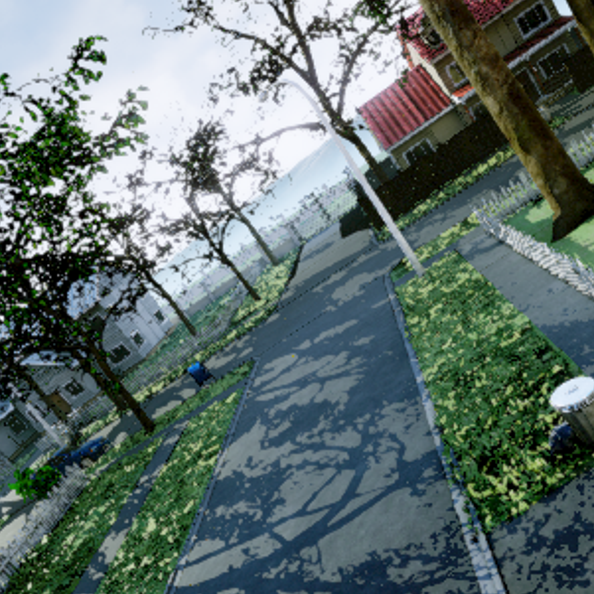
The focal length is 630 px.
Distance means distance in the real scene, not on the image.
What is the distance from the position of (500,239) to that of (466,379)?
853 cm

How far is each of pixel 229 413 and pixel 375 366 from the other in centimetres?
738

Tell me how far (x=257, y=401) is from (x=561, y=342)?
12.6m

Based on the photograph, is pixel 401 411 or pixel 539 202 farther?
pixel 539 202

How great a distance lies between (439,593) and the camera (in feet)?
27.5

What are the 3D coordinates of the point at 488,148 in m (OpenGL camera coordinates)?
(11.45, 8.64, -37.91)

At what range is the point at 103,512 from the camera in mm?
21458

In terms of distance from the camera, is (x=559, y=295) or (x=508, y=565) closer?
(x=508, y=565)

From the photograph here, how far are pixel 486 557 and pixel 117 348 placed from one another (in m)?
47.6

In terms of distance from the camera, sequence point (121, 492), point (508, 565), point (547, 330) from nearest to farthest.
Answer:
point (508, 565), point (547, 330), point (121, 492)

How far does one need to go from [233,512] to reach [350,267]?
20975 mm

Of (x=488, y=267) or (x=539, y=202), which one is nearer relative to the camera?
(x=488, y=267)

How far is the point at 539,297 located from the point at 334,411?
6.05 m

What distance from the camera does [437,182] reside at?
38.6 m

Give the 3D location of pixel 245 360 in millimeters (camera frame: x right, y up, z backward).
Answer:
(-2387, -3112, -30130)

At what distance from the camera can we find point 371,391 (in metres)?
16.5

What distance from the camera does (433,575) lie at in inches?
345

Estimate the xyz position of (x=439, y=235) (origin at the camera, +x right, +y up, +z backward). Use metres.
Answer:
(6.22, 2.56, -27.48)

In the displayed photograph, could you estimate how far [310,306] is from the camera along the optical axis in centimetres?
3168

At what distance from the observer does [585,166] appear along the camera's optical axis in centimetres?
2234

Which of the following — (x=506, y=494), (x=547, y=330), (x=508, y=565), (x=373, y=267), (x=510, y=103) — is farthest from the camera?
(x=373, y=267)

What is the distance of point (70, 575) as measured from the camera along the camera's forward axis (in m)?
17.9

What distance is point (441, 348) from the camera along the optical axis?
16.2 meters
